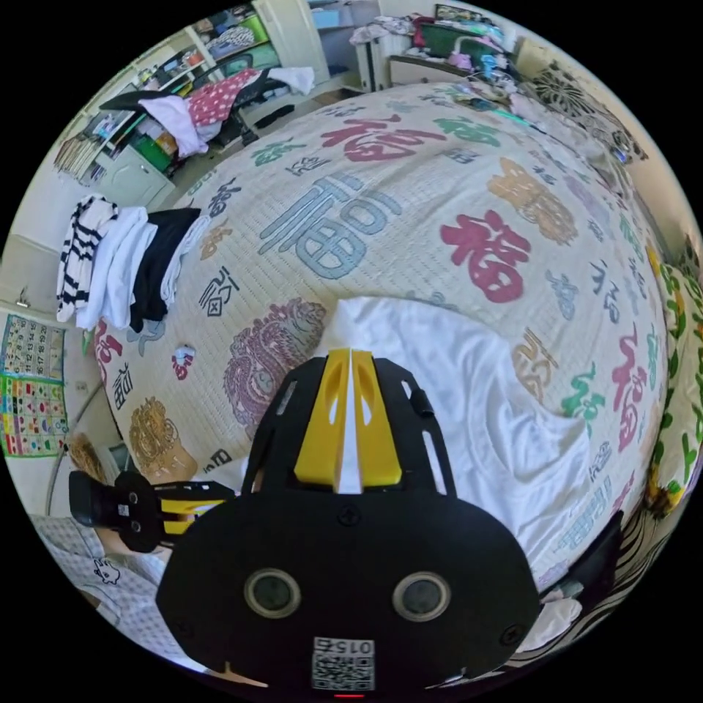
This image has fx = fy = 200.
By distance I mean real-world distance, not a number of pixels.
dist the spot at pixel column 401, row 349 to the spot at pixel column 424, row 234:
13.3 cm
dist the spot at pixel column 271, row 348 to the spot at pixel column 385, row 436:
17.1 cm
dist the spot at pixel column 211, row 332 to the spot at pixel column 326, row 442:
23.3 cm
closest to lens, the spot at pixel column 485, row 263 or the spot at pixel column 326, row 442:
the spot at pixel column 326, row 442
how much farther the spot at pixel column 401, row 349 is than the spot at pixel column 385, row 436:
12.0 cm
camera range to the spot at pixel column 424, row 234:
19.7 cm
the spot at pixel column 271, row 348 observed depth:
20.8 cm
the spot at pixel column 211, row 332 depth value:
22.3 cm
